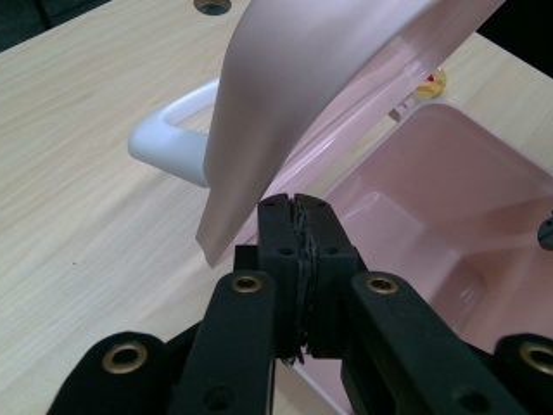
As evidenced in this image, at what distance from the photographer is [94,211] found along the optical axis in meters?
0.33

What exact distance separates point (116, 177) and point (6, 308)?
0.14 meters

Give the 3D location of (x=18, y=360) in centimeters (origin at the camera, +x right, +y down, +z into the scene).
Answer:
(-19.4, 11.5, 27.0)

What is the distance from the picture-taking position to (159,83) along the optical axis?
41.4 cm

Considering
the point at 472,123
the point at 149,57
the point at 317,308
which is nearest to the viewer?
the point at 317,308

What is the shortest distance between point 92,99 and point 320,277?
1.291 feet

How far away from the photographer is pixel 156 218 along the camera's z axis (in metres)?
0.34

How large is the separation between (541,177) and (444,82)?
0.25m

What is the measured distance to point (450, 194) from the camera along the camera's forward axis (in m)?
0.33

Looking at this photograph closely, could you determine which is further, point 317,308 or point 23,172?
point 23,172

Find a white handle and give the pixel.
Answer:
(171, 140)

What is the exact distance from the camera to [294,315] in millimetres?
85

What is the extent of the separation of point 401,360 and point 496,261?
333 mm

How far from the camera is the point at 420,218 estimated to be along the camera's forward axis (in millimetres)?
370

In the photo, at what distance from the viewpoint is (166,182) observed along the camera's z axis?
35.8 centimetres

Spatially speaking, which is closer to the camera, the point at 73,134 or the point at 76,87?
the point at 73,134

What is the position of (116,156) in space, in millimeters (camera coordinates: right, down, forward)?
(-158, -50, 363)

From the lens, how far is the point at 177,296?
31.0cm
